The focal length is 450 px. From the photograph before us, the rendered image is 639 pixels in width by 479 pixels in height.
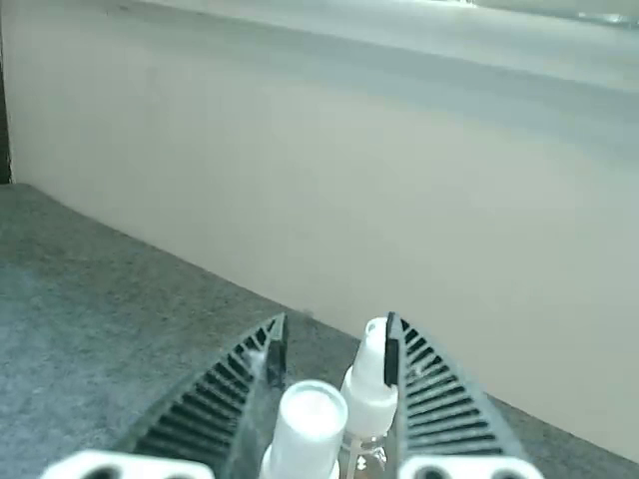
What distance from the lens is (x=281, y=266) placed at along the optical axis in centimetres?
42.7

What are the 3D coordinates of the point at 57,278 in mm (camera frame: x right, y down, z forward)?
(-247, 35, 409)

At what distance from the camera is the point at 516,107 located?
29.9 cm

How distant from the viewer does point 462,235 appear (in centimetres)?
33.9

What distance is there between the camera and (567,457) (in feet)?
1.040

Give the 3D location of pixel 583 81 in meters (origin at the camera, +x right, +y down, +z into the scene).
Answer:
(0.145, -0.091, 0.259)

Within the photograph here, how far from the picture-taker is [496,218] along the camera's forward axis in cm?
32.5

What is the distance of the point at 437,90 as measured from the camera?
319mm

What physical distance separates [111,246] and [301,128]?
251 millimetres

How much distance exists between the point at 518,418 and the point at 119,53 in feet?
1.602

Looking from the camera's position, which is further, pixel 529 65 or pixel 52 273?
pixel 52 273

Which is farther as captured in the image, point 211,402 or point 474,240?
point 474,240

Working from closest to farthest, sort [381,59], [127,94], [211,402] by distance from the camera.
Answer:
[211,402], [381,59], [127,94]

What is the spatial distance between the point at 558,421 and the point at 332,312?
0.198m

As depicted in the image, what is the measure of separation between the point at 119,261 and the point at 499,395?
14.67 inches

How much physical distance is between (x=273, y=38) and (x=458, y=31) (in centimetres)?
15.7

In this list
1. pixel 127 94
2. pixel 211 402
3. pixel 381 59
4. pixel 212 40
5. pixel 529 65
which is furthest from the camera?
pixel 127 94

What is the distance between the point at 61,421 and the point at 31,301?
142 millimetres

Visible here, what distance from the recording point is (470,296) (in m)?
0.349

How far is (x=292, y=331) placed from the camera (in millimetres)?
397

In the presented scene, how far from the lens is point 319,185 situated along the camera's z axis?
38.4cm

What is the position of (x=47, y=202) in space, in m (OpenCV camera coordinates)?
(-0.345, -0.047, 0.550)
